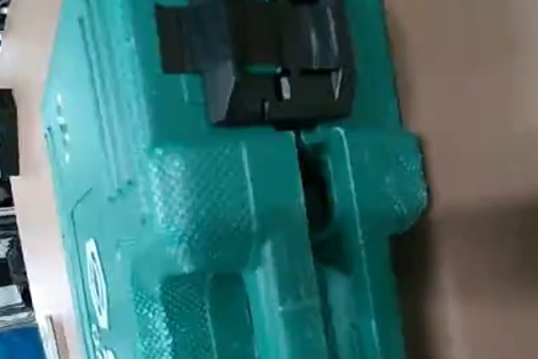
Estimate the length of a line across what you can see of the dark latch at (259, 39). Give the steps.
Real size ≈ 5.4 cm
Endpoints: (159, 35), (350, 44)
Apparent size = √((350 − 159)² + (44 − 35)²) = 191 px
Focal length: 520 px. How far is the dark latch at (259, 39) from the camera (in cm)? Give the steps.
Distance = focal length × real size / apparent size = 520 × 5.4 / 191 = 14.7 cm
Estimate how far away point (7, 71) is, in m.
0.996
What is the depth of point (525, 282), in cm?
14.9
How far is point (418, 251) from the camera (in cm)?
18.1
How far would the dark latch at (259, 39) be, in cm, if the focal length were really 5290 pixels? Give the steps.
Distance = focal length × real size / apparent size = 5290 × 5.4 / 191 = 149.6 cm
